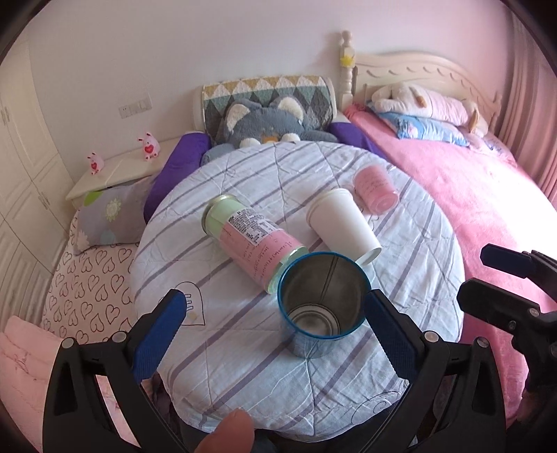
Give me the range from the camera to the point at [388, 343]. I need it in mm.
80 mm, roughly.

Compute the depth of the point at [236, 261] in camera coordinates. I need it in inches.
Roughly 9.9 in from the viewpoint.

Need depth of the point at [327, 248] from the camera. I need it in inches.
Close to 11.5 in.

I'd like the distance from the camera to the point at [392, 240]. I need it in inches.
11.4 in or so.

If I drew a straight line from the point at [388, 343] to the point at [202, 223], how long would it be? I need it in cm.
They're about 25.5 cm apart.

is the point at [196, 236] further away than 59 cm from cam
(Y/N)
N

